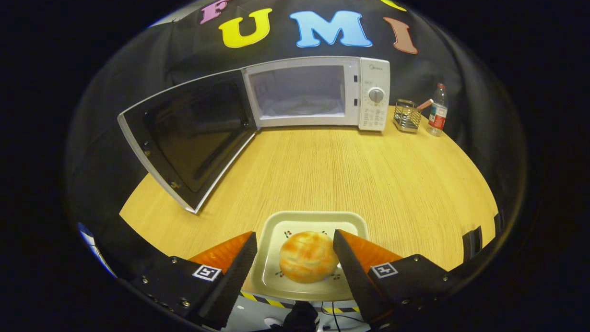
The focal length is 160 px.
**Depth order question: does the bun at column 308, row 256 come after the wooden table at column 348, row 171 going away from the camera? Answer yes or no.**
no

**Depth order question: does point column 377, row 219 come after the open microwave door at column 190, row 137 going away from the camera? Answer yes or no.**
no

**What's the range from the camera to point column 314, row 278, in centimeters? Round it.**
Somewhere near 11 centimeters.

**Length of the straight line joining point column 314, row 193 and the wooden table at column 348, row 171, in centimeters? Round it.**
Around 9 centimeters, point to point.

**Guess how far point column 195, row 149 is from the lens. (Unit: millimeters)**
I'd say 250 millimeters.

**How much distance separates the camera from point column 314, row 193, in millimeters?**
I'd estimate 261 millimeters.

